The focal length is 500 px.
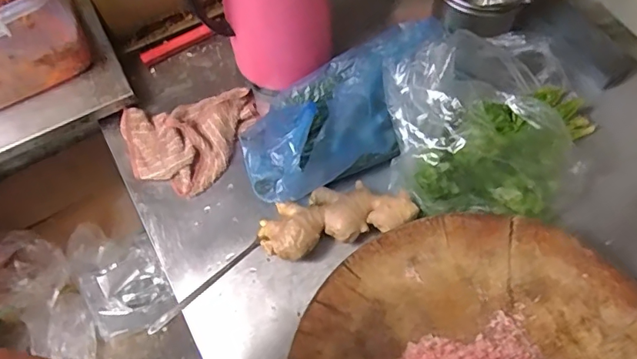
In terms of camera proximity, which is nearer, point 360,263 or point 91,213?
point 360,263

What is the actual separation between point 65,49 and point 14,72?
6.6cm

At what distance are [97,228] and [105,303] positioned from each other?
0.592 feet

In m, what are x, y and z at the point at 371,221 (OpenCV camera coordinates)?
(0.063, 0.050, 0.593)

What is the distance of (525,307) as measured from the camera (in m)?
0.517

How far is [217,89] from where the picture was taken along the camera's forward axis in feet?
2.374

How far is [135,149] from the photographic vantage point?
0.654 metres

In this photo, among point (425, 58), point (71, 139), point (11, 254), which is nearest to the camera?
point (425, 58)

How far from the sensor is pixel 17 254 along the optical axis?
1151 mm

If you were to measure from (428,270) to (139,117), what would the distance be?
1.369ft

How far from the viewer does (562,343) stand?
50.3 centimetres

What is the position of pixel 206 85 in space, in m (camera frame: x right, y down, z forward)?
(-0.162, -0.135, 0.719)

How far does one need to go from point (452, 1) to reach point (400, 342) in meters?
0.446

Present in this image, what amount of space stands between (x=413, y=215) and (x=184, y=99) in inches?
14.35

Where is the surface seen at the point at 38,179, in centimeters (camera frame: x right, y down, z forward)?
(-72.9, -0.1, 129.8)

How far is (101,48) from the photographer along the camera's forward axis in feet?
2.220

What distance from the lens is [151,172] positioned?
2.122ft

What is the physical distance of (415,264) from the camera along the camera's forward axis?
53.8 centimetres

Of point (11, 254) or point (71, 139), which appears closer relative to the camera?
point (11, 254)

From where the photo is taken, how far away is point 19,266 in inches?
45.86

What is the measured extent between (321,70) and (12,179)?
104.2cm

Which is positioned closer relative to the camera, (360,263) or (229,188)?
(360,263)

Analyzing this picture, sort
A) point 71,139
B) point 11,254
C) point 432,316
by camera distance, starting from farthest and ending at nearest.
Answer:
point 71,139
point 11,254
point 432,316
